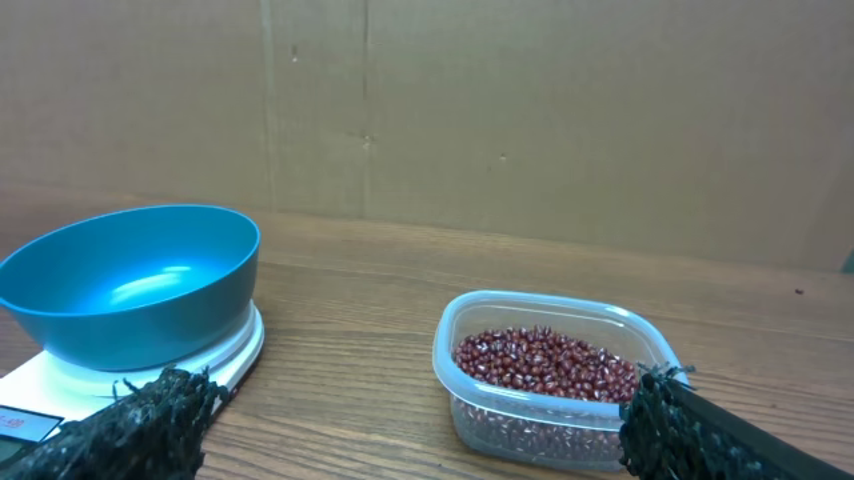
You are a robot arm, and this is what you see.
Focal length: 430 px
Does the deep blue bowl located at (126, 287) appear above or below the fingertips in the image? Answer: Above.
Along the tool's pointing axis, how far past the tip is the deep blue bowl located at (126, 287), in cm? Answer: 24.8 centimeters.
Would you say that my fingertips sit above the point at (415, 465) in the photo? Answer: Yes.
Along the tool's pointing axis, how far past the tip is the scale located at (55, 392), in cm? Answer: 15.0 centimeters.
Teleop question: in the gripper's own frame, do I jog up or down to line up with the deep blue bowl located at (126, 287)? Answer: Down.
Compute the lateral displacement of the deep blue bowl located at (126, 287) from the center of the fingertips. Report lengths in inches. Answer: Left: 10.3 inches.
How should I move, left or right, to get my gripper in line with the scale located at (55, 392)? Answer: Left.
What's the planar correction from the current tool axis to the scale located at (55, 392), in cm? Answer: Left: 25.4 centimeters; down: 14.8 centimeters.
